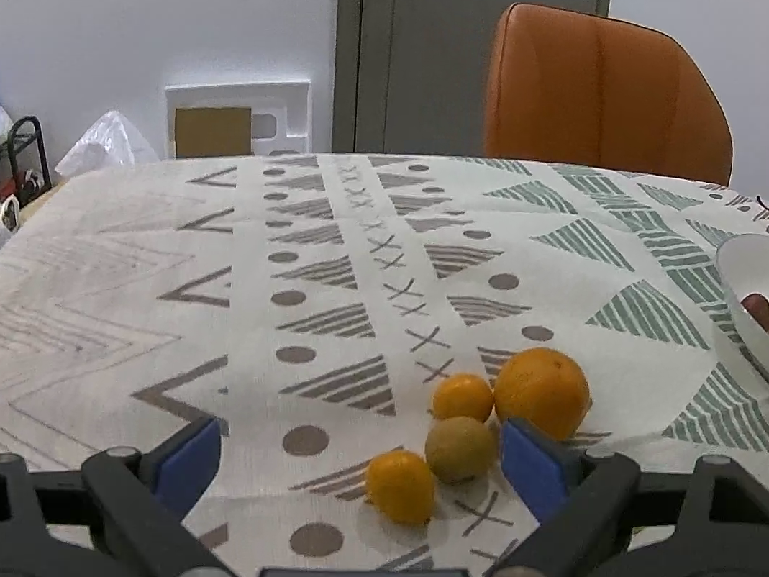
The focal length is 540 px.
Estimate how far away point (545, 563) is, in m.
0.063
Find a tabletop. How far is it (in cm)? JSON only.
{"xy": [80, 308], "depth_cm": 27.6}
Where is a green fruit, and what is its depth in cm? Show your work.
Position in the image: (460, 449)
Endpoints: (460, 416), (460, 483)
Size in pixels = 483 - 416 = 67 px
Physical size: about 2.6 cm
Distance = focal length * physical size / size in pixels = 540 * 2.6 / 67 = 21.0 cm
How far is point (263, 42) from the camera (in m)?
1.493
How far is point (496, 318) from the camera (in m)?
0.283
